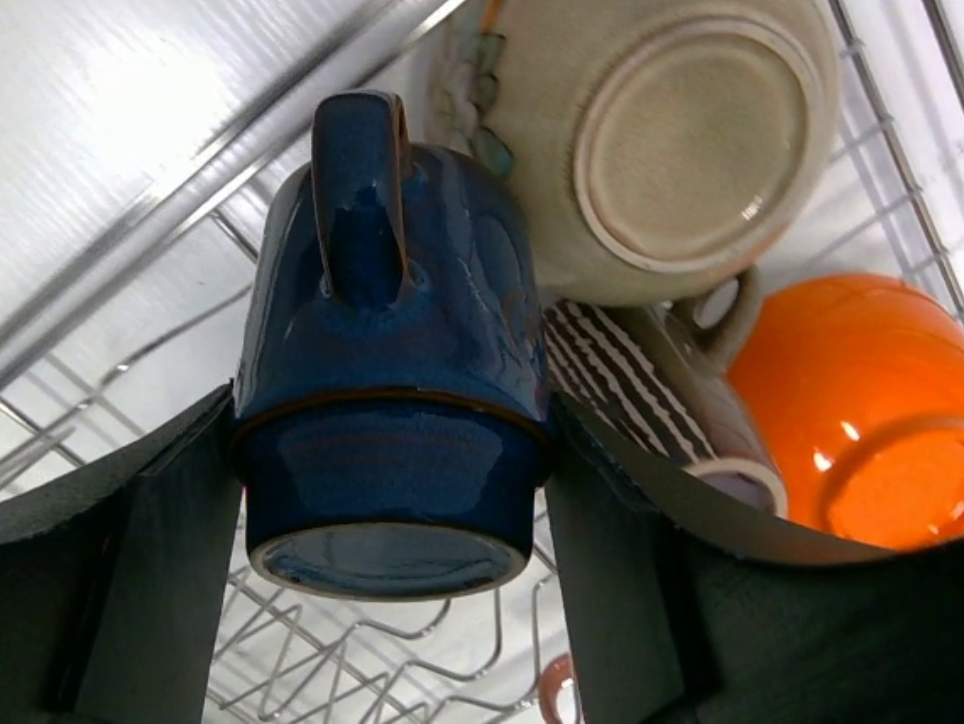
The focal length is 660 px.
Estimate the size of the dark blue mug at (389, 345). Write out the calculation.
Actual size ≈ 9.6 cm
Opposite edges: (389, 95), (389, 597)
Size in pixels = 597 − 95 = 502 px
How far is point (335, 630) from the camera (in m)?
0.332
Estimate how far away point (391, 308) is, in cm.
11.1
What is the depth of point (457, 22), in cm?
20.1
